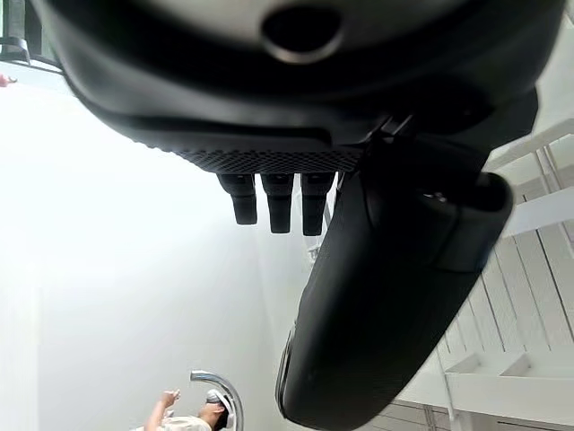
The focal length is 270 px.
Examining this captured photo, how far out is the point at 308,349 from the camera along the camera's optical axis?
0.084 metres

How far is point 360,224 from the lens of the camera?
65mm

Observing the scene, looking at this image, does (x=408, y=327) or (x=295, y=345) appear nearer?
(x=408, y=327)

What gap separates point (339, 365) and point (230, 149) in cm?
6.8

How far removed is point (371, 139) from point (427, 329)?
5.1cm

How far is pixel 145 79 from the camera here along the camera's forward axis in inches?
2.04

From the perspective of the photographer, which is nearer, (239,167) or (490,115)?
(490,115)

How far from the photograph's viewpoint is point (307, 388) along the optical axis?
0.287 ft

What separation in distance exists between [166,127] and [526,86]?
0.252ft

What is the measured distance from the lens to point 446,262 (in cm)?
6.2

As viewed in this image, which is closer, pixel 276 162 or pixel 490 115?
pixel 490 115

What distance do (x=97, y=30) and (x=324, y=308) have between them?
0.253 ft

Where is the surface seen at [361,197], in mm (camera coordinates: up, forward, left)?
(7, 64, -15)

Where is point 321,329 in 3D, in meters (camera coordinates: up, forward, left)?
(-0.030, 0.079, -0.006)

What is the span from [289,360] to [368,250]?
0.059 metres

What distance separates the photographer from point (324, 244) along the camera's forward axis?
0.081 m

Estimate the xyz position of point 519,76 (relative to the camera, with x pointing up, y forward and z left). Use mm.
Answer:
(29, 52, -42)

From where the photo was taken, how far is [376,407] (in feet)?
0.295

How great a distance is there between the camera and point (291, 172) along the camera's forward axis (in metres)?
0.089

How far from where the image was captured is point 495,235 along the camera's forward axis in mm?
61
